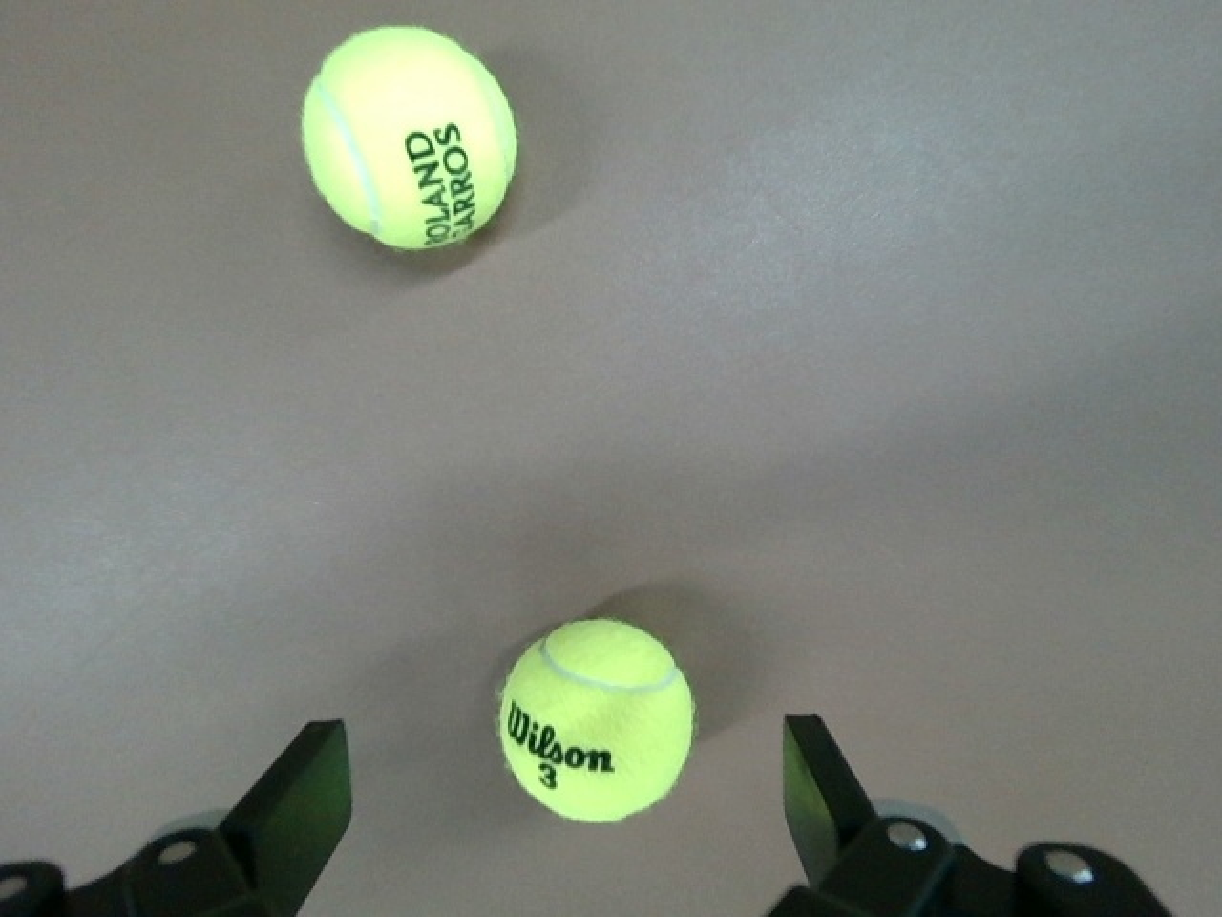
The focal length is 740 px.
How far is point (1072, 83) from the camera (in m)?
0.264
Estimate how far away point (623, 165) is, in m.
0.273
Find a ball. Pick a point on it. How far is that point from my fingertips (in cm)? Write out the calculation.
Where the fingertips would meet: pixel (566, 730), depth ≈ 16.4 cm
Ball: pixel (409, 134), depth ≈ 21.5 cm
Forward = object depth - fingertip depth = 21.5 - 16.4 = 5.1 cm
Right of the fingertips ≈ -4.9 cm
Down from the fingertips ≈ -15.5 cm
Distance = sqrt(forward^2 + right^2 + down^2) = sqrt(5.1^2 + (-4.9)^2 + (-15.5)^2) = 17.0 cm
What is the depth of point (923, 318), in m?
0.274
